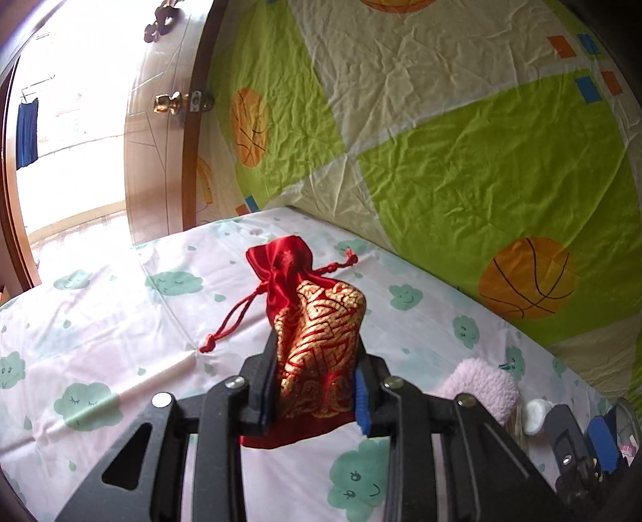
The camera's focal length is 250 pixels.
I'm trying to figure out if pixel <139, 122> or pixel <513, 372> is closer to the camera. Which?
pixel <513, 372>

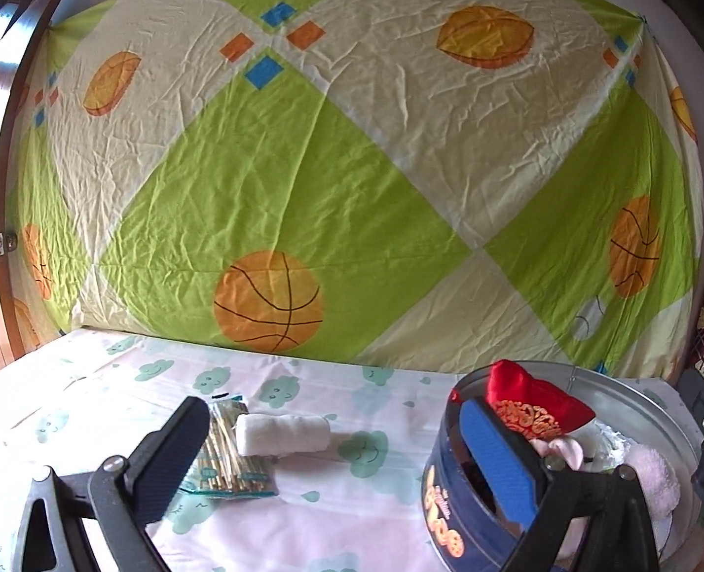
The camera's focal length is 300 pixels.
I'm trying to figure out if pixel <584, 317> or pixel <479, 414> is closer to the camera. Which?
pixel <479, 414>

